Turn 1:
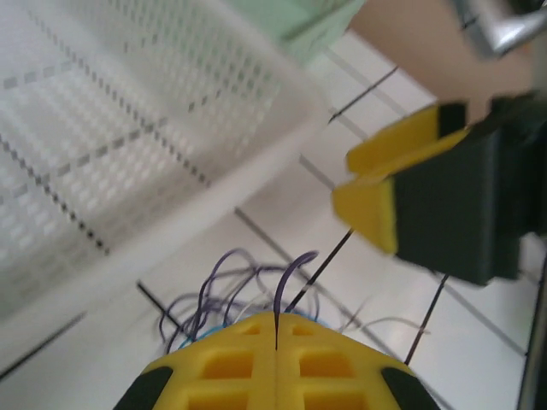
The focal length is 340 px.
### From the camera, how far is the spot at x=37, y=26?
321 mm.

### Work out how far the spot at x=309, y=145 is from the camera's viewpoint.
367 mm.

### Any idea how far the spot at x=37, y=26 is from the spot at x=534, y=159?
408 mm.

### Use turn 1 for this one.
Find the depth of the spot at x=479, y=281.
127 mm.

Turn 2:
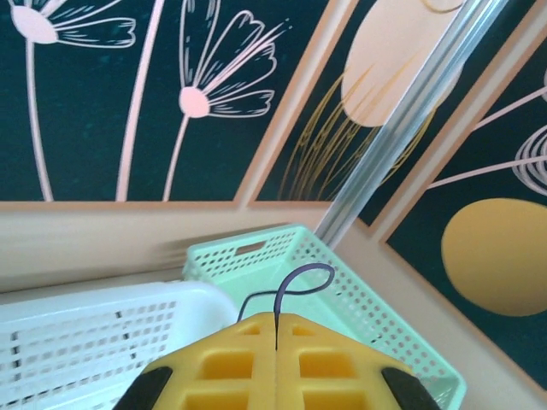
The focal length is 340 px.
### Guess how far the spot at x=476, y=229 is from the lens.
530 mm.

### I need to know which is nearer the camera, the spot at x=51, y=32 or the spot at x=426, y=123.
The spot at x=51, y=32.

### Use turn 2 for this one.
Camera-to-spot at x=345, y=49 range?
433 mm.

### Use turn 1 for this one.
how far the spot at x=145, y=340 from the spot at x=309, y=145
247 mm.

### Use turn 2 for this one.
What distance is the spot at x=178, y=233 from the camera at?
478 mm.

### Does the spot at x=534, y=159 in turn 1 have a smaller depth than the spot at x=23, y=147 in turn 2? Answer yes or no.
Yes.

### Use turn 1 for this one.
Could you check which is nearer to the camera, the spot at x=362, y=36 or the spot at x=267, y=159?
The spot at x=267, y=159.

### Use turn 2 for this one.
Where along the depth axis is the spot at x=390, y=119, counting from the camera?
595 mm.

